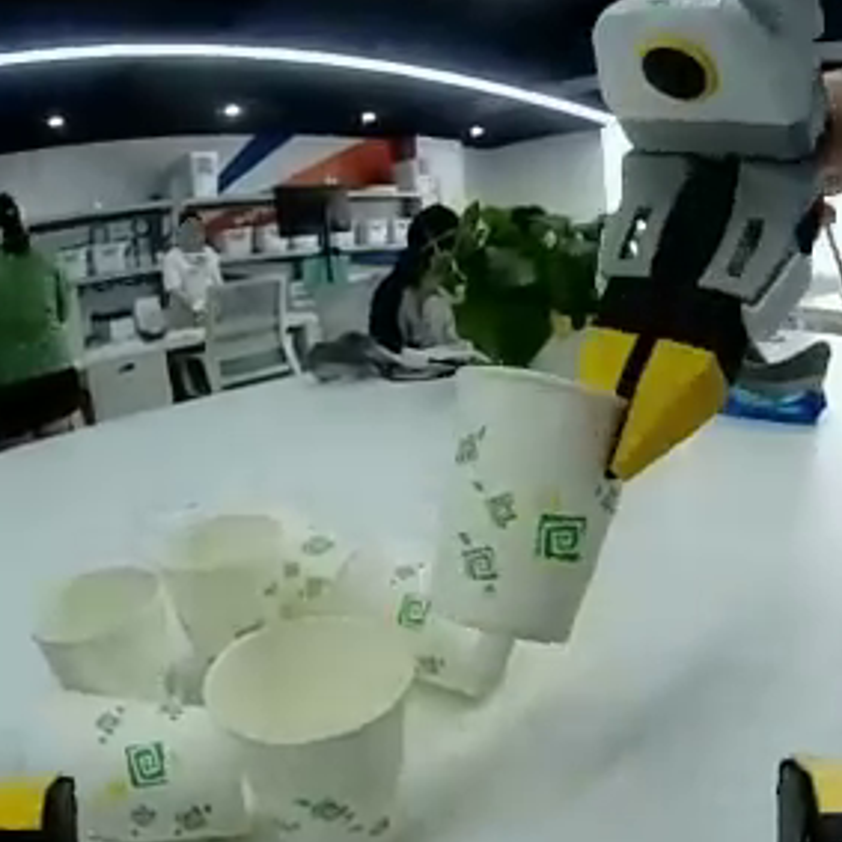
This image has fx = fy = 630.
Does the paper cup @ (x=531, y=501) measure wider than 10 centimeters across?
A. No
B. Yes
A
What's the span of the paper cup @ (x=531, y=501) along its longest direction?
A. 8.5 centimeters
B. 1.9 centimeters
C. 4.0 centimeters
A
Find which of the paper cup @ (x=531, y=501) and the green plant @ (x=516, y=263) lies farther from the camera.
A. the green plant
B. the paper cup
A
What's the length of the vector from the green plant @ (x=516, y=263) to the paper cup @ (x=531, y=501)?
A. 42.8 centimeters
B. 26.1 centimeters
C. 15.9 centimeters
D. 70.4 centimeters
D
